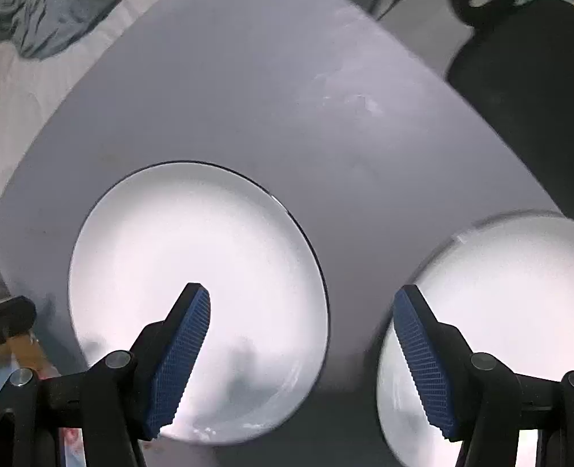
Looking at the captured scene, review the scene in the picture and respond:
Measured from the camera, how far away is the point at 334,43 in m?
0.205

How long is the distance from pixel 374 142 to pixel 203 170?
0.334ft

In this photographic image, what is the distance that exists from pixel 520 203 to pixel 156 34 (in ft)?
0.931

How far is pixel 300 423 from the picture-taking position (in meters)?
0.206

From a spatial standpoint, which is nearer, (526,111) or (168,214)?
(168,214)

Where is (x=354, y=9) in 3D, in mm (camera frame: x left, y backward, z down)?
(-46, -204, -153)

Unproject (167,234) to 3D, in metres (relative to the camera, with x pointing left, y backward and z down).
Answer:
(0.075, -0.212, 0.001)

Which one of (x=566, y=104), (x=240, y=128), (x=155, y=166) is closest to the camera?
(x=155, y=166)

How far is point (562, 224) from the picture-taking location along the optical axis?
5.58 inches

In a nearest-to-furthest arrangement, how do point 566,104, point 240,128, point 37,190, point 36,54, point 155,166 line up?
point 155,166 < point 240,128 < point 37,190 < point 566,104 < point 36,54

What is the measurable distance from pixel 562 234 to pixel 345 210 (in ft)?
0.418

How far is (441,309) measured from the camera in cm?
17.9

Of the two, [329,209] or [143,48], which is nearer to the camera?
[329,209]

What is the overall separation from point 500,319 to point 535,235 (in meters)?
0.054

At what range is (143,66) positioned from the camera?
22.6 cm

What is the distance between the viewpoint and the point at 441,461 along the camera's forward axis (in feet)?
0.521

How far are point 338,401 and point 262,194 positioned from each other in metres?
0.135

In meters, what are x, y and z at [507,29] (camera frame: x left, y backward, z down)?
(-0.320, -0.374, -0.292)

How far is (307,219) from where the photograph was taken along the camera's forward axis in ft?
0.684

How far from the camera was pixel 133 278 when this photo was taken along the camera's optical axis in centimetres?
21.9

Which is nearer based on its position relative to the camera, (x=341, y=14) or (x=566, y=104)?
(x=341, y=14)

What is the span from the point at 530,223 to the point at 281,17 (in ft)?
0.671

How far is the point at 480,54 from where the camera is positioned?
385 millimetres
